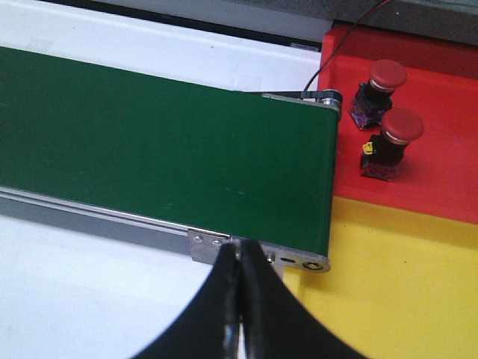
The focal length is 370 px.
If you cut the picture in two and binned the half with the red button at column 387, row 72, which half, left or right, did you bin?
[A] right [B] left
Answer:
[A]
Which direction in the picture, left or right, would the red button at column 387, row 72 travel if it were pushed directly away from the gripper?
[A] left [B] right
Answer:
[B]
